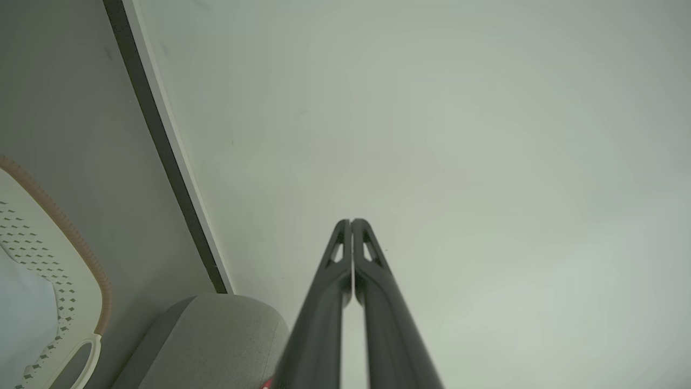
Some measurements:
Is the gap between the camera and point 467,107 smaller than 50 inches?
Yes.
What depth does the camera see point 411,266 at? (Unit: inches) Number only.
33.0
What is the distance between point 204,114 and point 411,266, measured point to point? (Unit: inches) Number only.
28.0
